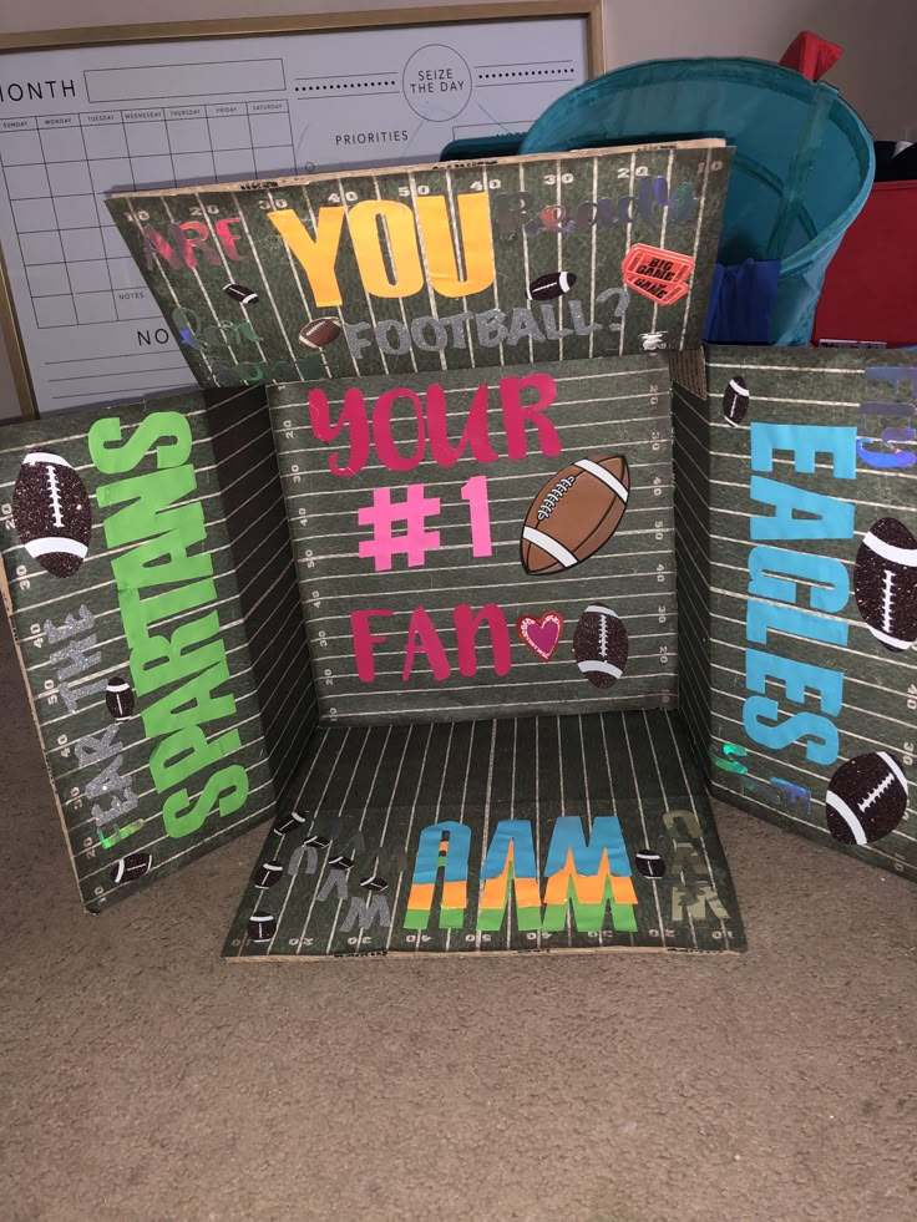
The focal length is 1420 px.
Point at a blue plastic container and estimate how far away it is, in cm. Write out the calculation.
Pixel: (769, 163)
Endpoints: (602, 76), (849, 223)
Size in the image = sqrt((849 - 602)**2 + (223 - 76)**2) = 287 px
Actual size ~ 25.0 cm
Distance from the camera = focal length * actual size / size in the image = 1420 * 25.0 / 287 = 123.7 cm
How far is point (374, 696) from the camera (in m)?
1.540
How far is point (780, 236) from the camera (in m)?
1.265
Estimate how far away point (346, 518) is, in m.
1.455
